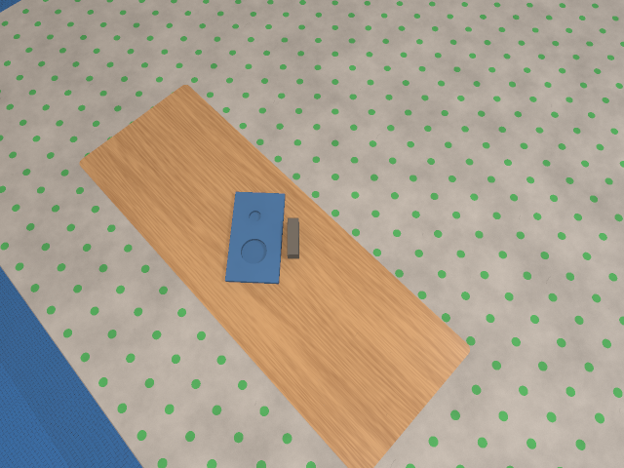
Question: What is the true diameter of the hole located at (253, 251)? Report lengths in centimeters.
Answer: 3.7 cm

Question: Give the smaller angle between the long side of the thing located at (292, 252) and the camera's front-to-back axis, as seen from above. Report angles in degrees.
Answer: 0°

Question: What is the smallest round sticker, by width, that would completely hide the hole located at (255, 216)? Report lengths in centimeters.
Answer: 1.8 cm

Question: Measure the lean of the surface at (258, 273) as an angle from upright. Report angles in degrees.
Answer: 90°

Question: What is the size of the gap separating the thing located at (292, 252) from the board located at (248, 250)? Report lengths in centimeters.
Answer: 0.8 cm

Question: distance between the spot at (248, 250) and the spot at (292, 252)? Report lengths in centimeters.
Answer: 6.9 cm

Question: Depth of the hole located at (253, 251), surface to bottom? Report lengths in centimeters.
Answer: 0.7 cm

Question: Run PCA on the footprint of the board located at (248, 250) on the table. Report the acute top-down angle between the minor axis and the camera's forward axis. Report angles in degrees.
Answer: 88°

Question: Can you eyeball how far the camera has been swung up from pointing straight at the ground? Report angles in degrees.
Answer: 19°

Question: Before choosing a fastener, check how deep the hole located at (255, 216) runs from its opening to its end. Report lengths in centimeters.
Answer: 0.6 cm

